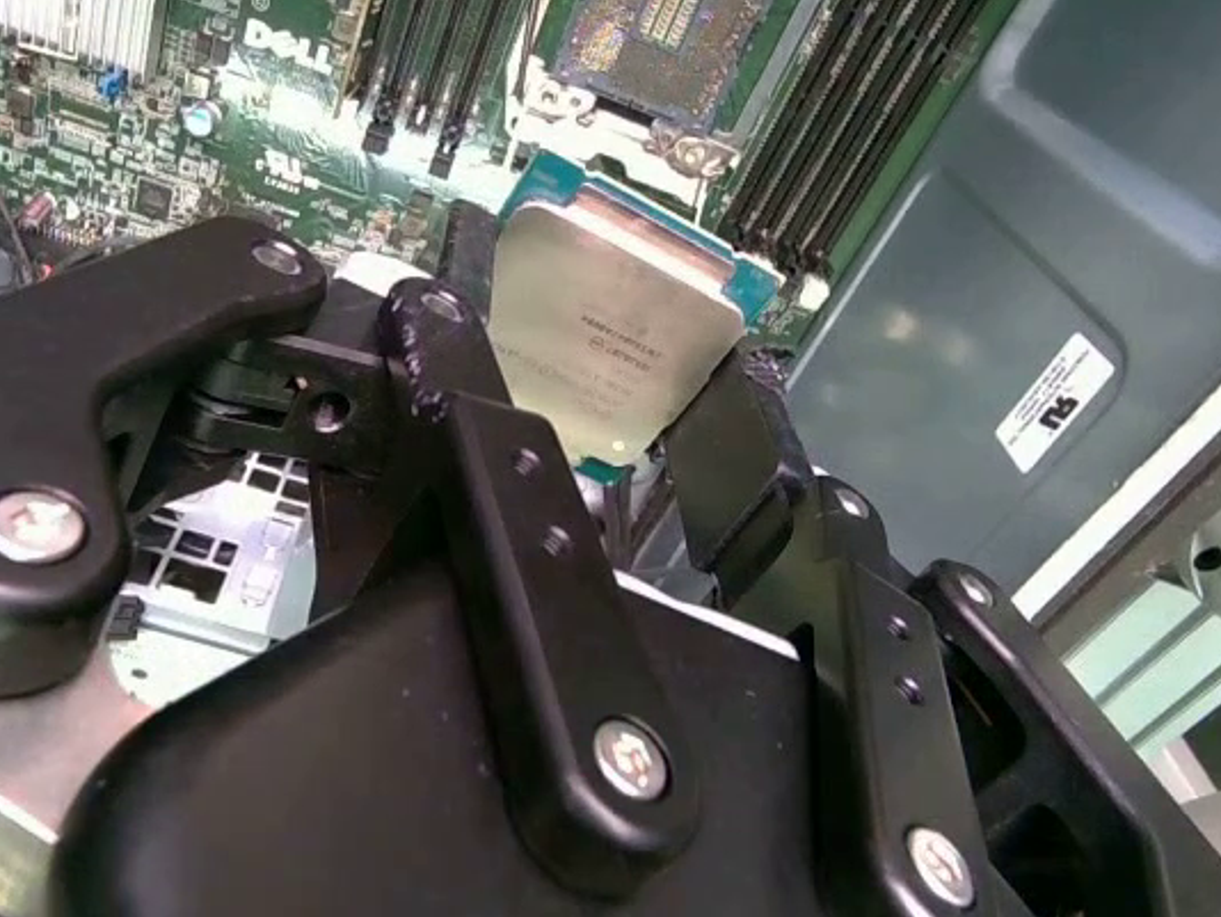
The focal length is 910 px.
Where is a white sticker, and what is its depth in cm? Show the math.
Position in the image: (1080, 369)
Edges: (1011, 453), (1097, 349)
Size in the image = √((1097 - 1011)² + (453 - 349)²) = 135 px
Physical size ≈ 2.9 cm
Distance from the camera = focal length · physical size / size in the image = 910 · 2.9 / 135 = 19.5 cm
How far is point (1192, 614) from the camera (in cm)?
41.9
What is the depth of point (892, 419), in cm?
25.5
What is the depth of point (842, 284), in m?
0.302
